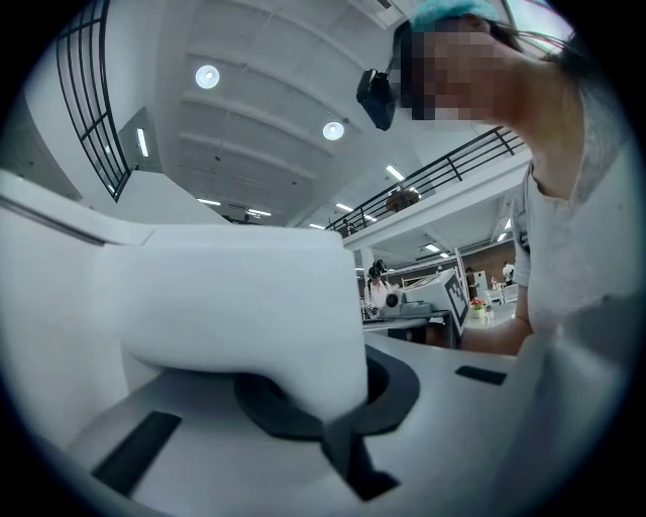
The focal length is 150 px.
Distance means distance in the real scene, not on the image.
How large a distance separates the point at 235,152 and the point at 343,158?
3.351 m

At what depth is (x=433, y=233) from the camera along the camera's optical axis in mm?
3185

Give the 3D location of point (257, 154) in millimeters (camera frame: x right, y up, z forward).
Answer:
(-1991, 3107, 4010)

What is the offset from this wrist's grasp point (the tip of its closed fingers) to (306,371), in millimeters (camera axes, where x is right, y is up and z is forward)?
(-15, 3, -53)

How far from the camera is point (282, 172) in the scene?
15.764 feet

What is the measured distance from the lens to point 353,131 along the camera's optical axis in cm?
359.6

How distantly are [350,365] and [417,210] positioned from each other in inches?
135.05

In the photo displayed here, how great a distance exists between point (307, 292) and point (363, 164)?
484.3 centimetres

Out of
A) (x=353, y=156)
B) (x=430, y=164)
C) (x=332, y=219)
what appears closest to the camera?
(x=430, y=164)

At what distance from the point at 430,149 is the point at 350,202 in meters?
3.122

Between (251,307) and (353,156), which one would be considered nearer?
(251,307)

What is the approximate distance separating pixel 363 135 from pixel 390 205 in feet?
7.266

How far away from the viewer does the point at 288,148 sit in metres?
4.031

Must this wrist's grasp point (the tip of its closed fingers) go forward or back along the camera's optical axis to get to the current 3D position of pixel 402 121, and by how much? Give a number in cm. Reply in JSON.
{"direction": "forward", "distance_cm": 271.1}

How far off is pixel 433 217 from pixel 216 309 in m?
3.445

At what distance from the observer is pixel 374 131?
3375mm

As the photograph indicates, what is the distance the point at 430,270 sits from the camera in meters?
4.312

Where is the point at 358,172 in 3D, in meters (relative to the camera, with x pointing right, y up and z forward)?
(1.081, 2.461, 4.116)

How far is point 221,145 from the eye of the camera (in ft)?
11.164

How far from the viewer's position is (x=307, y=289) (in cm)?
6.1

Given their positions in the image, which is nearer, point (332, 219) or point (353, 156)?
point (353, 156)

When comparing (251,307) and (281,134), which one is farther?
(281,134)

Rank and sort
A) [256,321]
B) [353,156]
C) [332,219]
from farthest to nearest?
[332,219]
[353,156]
[256,321]

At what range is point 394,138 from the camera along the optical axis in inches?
124.16

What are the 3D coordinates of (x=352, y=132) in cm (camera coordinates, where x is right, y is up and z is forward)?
(87.4, 351.6, 363.1)

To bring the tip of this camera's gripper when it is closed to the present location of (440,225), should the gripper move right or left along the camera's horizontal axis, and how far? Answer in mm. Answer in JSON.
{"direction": "right", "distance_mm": 2550}

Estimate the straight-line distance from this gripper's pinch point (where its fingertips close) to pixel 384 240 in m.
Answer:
3.659
